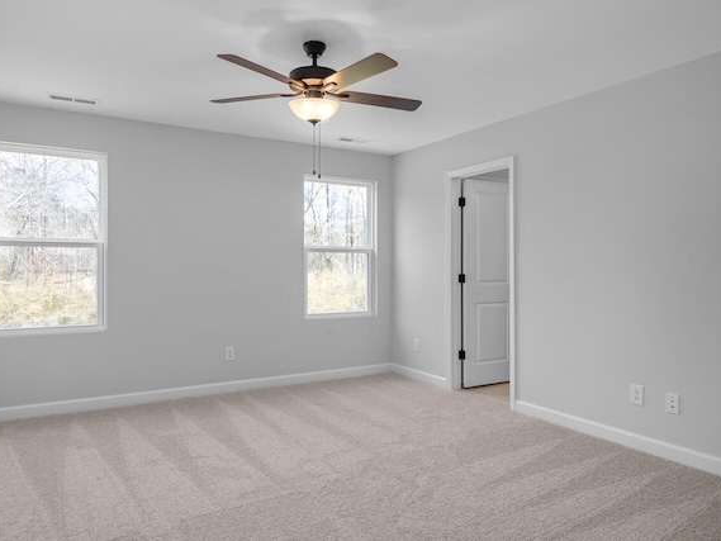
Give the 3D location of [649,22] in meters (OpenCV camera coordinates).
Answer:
(1.45, -1.24, 2.65)

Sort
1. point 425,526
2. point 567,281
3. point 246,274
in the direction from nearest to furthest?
1. point 425,526
2. point 567,281
3. point 246,274

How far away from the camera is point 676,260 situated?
3237 mm

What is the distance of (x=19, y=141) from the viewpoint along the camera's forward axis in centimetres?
398

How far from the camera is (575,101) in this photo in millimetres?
3844

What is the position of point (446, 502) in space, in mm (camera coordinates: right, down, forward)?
(436, 1175, 2661)

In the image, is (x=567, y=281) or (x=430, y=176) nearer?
(x=567, y=281)

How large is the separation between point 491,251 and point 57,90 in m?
3.95

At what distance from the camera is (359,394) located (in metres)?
4.83

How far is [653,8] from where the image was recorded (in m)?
2.50

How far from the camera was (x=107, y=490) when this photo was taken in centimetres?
276

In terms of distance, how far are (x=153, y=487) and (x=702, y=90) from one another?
386cm

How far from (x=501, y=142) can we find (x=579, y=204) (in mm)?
966

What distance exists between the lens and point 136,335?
4454 mm

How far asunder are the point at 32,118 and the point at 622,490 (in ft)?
15.6

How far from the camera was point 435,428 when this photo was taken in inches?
152

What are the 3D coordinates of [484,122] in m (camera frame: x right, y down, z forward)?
(1.06, -1.26, 4.49)

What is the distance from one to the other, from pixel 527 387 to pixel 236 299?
8.86 ft

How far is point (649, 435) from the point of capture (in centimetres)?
339

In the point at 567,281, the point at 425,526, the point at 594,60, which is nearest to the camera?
the point at 425,526

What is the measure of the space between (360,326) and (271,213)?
1.54 m

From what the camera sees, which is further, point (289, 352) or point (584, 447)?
point (289, 352)

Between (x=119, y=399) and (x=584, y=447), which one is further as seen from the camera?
(x=119, y=399)
